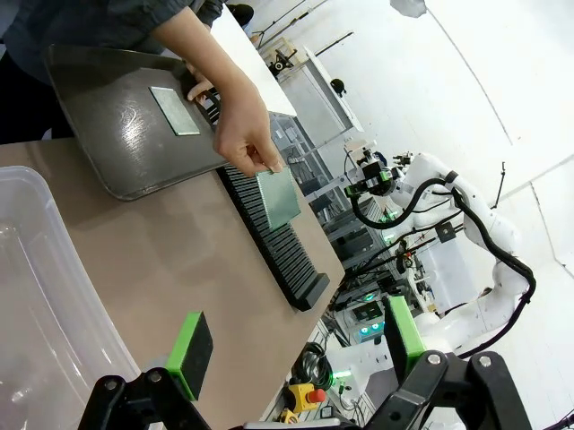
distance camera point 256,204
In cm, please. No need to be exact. about 84 centimetres
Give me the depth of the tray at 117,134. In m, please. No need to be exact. about 0.49 metres
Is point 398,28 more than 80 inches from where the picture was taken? yes
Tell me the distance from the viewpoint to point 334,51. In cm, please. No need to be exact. about 389 centimetres
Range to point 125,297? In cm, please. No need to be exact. about 43 centimetres
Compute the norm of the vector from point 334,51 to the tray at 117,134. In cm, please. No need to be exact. about 410 centimetres
